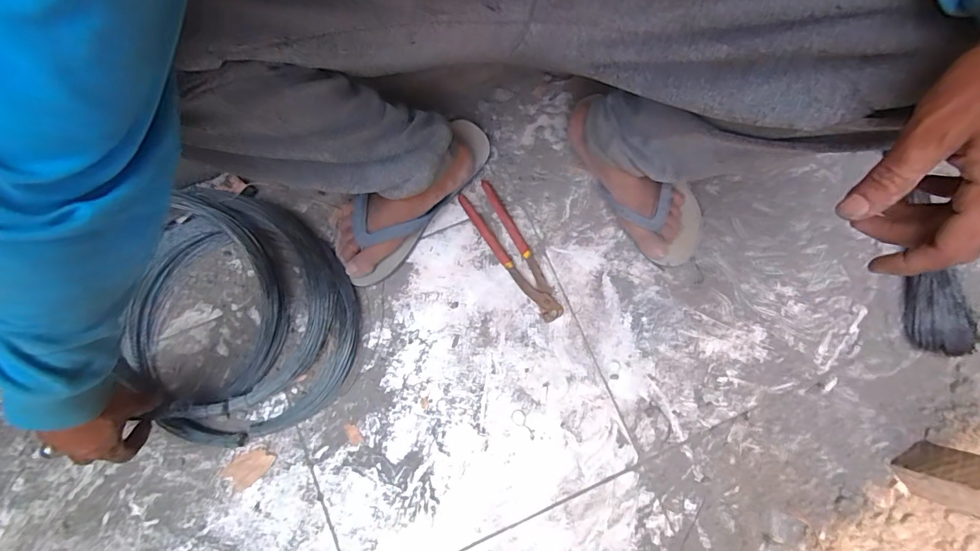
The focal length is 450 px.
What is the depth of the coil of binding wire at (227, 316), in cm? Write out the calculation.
Opposite edges: (233, 192), (233, 448)
Physical size: about 32.0 cm
Size in the image = 448 - 192 = 256 px
Distance from the camera = focal length * physical size / size in the image = 450 * 32.0 / 256 = 56.2 cm
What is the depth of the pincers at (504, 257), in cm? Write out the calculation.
Opposite edges: (481, 181), (562, 314)
Physical size: about 22.2 cm
Size in the image = sqrt((562 - 481)^2 + (314 - 181)^2) = 156 px
Distance from the camera = focal length * physical size / size in the image = 450 * 22.2 / 156 = 64.0 cm
